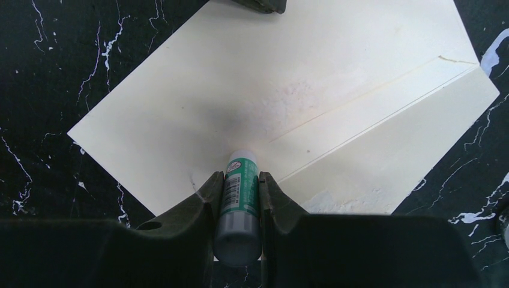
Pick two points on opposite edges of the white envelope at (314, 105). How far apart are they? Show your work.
Real span ≈ 23.4 cm
Opposite edges: (93, 108), (488, 104)
Span in pixels = √((488 − 93)² + (108 − 104)²) = 395 px
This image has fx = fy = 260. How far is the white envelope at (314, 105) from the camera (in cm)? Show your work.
Distance from the camera = focal length × real span / span in pixels = 260 × 23.4 / 395 = 15.4 cm
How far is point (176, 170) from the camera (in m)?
0.178
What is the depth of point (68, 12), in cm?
14.0
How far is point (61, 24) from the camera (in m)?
0.143
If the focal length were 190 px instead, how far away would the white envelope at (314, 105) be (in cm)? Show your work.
Distance from the camera = focal length × real span / span in pixels = 190 × 23.4 / 395 = 11.3 cm
